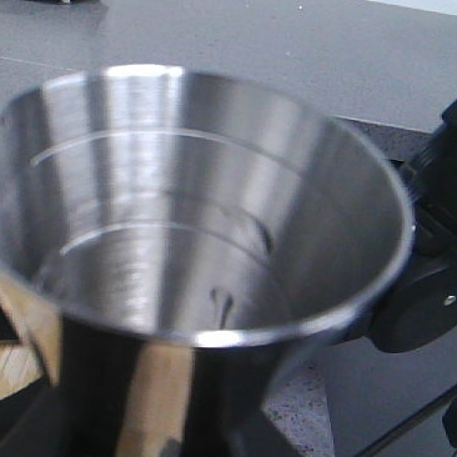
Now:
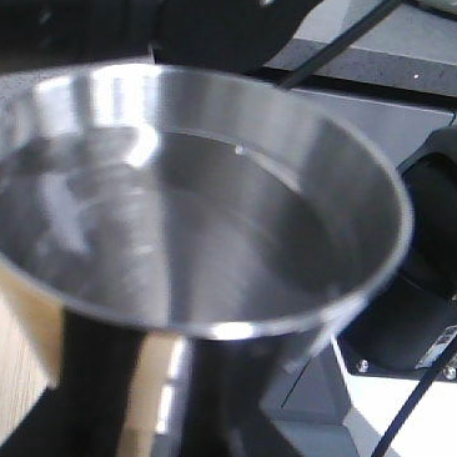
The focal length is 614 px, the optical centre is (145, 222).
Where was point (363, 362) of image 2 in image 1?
out of view
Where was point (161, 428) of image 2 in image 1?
moved
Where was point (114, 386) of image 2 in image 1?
on the gripper
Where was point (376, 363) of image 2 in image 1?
out of view
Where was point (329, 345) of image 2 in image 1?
out of view
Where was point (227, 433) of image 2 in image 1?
on the gripper
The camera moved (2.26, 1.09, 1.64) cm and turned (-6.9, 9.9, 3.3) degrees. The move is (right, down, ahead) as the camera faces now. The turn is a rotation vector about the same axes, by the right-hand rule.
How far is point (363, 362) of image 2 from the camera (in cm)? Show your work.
Match in image 1: out of view, so can't triangulate
Depth ≈ 47.0 cm
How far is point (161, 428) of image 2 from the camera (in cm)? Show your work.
Match in image 1: it moved, so can't triangulate
Depth ≈ 7.6 cm
